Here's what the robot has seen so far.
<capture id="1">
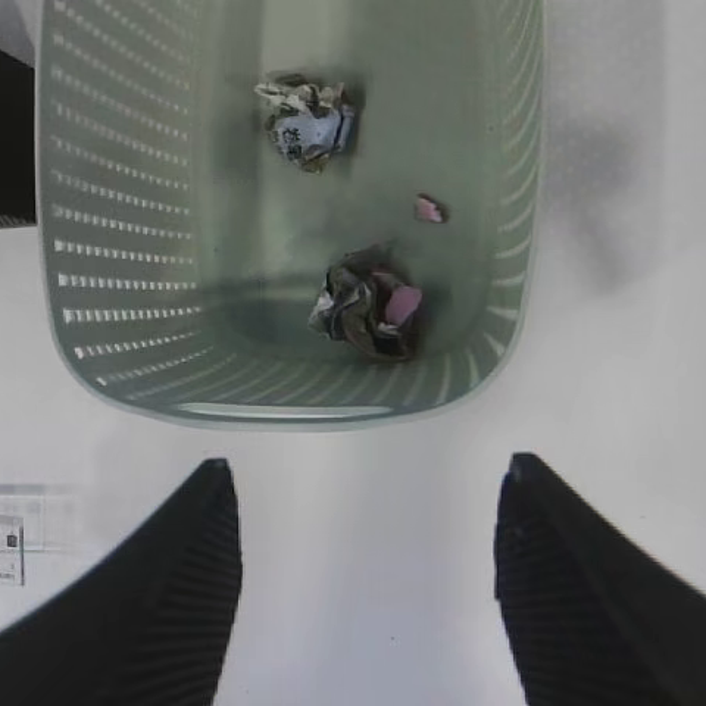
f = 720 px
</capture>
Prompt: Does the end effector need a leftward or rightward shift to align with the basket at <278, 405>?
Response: left

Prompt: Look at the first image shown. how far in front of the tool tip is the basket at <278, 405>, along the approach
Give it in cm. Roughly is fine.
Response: 10 centimetres

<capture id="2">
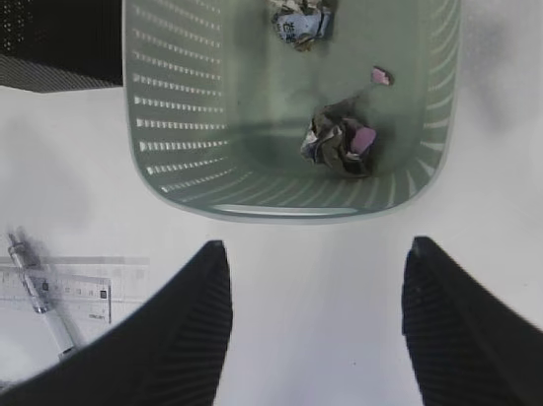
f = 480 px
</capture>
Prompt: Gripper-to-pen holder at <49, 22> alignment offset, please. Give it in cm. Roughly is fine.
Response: left by 14 centimetres, then up by 3 centimetres

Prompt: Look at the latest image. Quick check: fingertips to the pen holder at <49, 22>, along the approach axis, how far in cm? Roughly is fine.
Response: 18 centimetres

